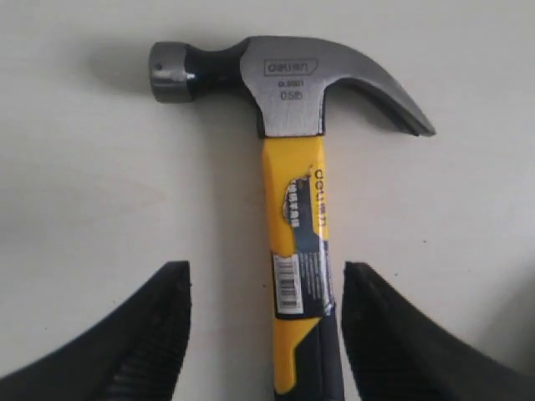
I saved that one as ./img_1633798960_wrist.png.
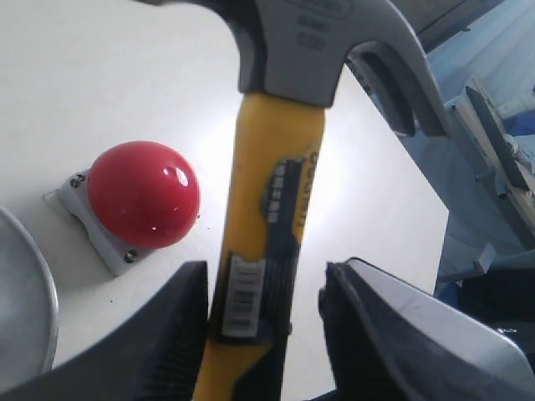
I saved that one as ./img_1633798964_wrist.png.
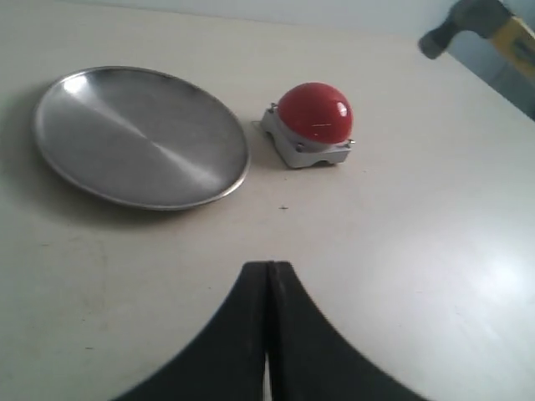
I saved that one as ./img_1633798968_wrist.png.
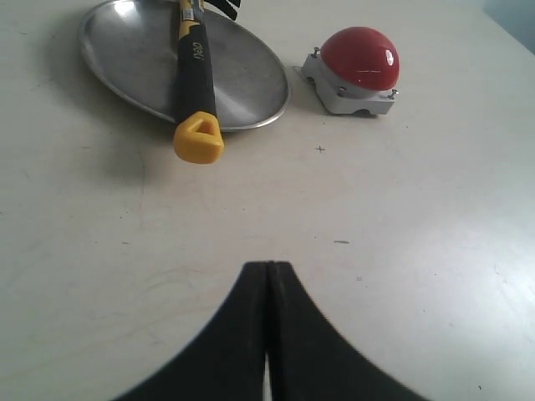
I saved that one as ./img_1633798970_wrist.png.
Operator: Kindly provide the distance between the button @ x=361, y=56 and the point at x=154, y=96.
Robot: 7.9 inches.
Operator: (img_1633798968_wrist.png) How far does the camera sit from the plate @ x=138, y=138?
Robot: 14.8 inches.
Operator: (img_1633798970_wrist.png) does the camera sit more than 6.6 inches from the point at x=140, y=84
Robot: Yes.
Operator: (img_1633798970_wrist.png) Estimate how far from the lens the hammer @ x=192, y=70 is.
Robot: 12.0 inches.
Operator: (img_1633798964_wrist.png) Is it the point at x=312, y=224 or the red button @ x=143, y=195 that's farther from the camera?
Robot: The point at x=312, y=224.
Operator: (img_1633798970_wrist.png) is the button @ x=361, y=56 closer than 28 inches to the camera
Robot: Yes.
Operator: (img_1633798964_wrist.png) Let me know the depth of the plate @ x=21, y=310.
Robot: 10.1 inches.
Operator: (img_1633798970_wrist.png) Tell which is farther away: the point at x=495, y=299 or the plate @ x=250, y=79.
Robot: The plate @ x=250, y=79.
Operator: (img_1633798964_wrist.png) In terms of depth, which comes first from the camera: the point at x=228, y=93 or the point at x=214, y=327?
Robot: The point at x=214, y=327.
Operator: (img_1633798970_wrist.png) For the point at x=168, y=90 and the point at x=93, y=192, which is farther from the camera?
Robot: The point at x=168, y=90.
